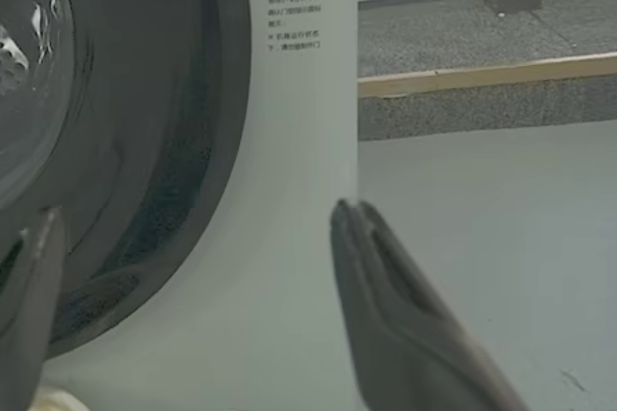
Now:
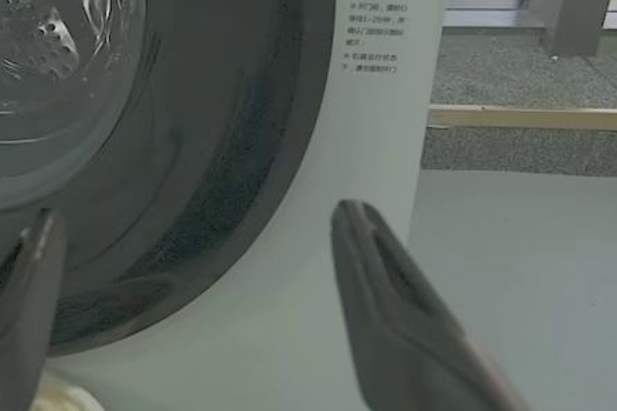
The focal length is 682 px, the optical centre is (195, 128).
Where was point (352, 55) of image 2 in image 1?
[276, 36]
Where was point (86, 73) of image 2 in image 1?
[34, 84]
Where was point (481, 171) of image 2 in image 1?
[443, 135]
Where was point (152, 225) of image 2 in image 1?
[108, 223]
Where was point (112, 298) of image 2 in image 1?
[80, 299]
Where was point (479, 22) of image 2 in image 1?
out of view
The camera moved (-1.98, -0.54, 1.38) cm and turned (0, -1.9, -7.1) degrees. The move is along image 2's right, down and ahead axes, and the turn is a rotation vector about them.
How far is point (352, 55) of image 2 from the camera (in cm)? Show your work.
In image 1: (276, 36)
Lens distortion: small
Without the rotation = (276, 36) rotated by (0, 1.9, 7.1) degrees = (310, 48)
Shift in x = 310 - 352 = -42 px
Pixels from centre = 310 - 195 = 115 px
Depth = (focal length × move right - pixels from centre × move ahead) / shift = (682 × (-1.98) - 115 × 1.38) / (-42) = (-1350.36 - 158.7) / (-42) = -1509.06 / (-42) = 35.9 cm
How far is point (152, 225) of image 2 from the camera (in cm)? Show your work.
In image 1: (108, 223)
Lens distortion: small
Without the rotation = (108, 223) rotated by (0, 1.9, 7.1) degrees = (120, 213)
Shift in x = 120 - 152 = -32 px
Pixels from centre = 120 - 195 = -75 px
Depth = (focal length × move right - pixels from centre × move ahead) / shift = (682 × (-1.98) - (-75) × 1.38) / (-32) = (-1350.36 - (-103.5)) / (-32) = -1246.86 / (-32) = 39.0 cm
